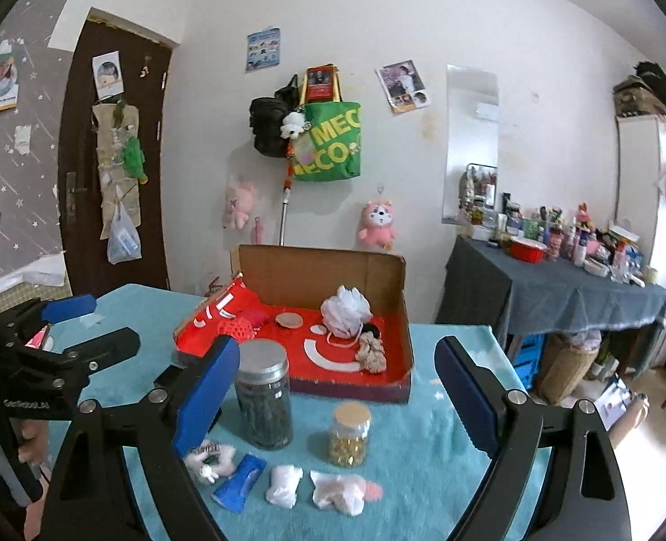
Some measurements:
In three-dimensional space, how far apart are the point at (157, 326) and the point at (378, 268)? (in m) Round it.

about 0.48m

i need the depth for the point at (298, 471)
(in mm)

about 228mm

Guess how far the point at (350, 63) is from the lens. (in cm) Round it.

about 115cm

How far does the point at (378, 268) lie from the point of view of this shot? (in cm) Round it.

about 55cm

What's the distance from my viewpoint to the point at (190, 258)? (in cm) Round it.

about 168cm

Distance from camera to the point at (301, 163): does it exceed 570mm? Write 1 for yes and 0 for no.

1

